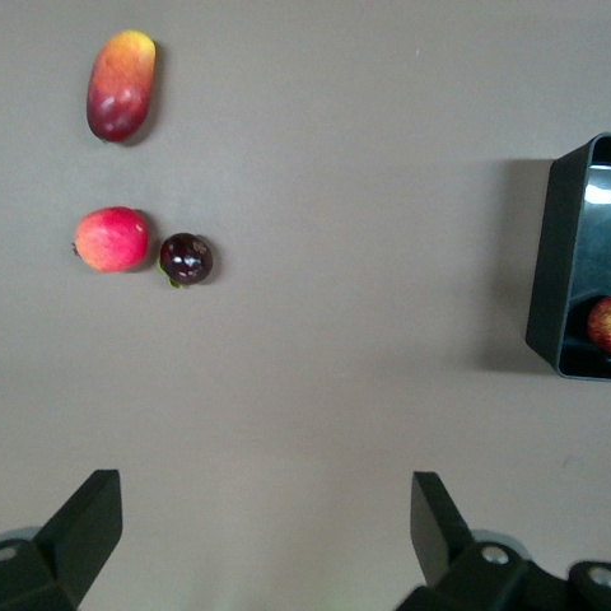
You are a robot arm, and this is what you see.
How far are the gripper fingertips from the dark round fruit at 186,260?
approx 16.4 inches

